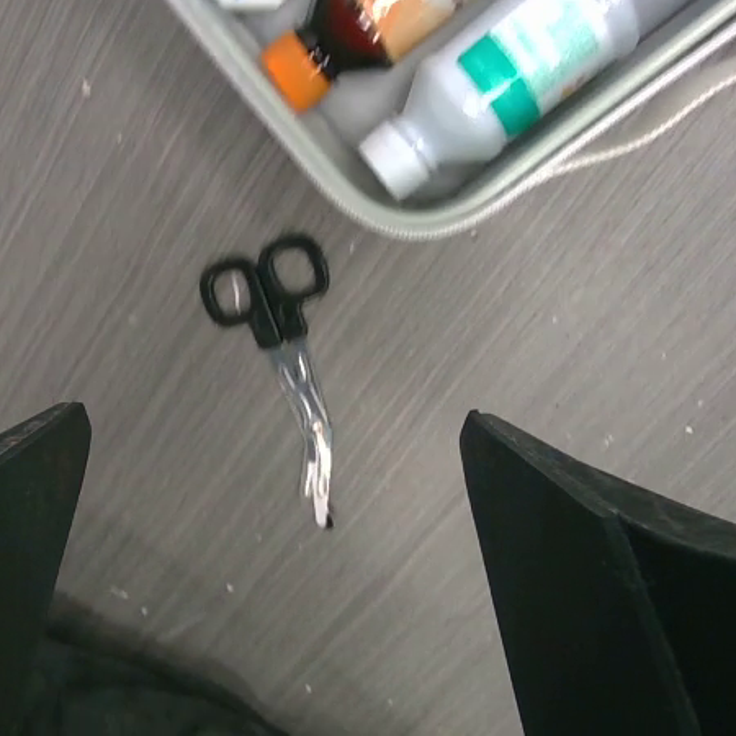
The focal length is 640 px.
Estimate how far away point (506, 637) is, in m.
0.12
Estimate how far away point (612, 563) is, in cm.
8.2
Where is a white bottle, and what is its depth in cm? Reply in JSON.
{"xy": [578, 15], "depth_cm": 21.1}
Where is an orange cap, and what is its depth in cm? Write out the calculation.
Pixel: (293, 72)
Opposite edges: (274, 43), (316, 103)
Size in the image = √((316 - 274)² + (103 - 43)²) = 73 px
Real size ≈ 2.7 cm
Depth = focal length · real size / size in the image = 640 · 2.7 / 73 = 23.7 cm
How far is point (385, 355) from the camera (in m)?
0.30
